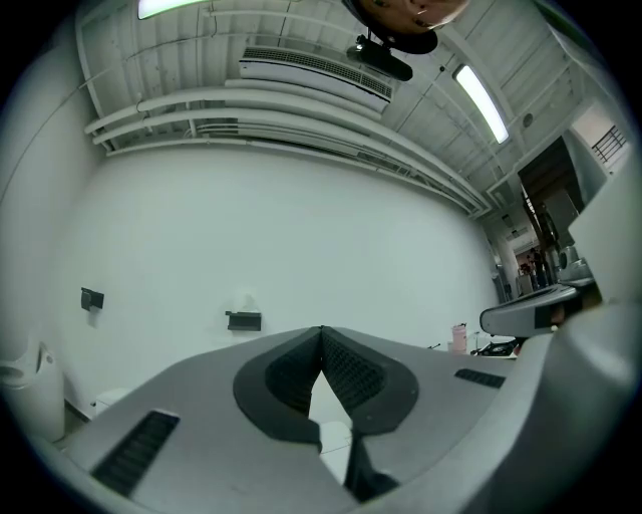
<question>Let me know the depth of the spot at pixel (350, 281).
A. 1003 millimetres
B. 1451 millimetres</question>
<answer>A</answer>
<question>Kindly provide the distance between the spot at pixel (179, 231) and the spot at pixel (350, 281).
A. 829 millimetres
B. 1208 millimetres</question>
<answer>B</answer>
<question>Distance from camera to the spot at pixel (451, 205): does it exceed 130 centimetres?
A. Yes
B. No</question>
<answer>A</answer>
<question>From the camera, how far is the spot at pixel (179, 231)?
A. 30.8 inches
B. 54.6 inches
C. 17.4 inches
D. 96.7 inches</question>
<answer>A</answer>
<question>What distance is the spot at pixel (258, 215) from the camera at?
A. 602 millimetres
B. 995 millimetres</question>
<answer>B</answer>
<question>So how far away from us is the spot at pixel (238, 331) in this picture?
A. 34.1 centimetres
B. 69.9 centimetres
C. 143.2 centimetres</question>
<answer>B</answer>
